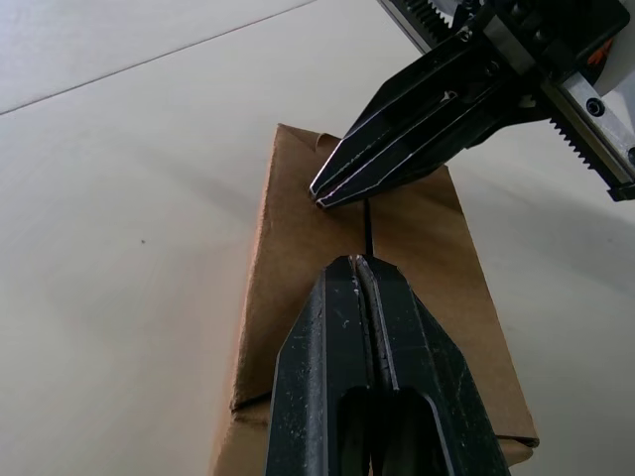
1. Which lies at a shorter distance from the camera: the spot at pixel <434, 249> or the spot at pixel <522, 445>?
the spot at pixel <522, 445>
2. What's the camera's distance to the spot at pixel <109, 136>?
19.8 centimetres
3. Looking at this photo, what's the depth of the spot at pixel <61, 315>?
13.4 centimetres
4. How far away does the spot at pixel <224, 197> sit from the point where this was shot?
19.3 centimetres
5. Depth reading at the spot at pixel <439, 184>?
14.3 centimetres
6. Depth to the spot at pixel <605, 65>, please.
13.8 centimetres
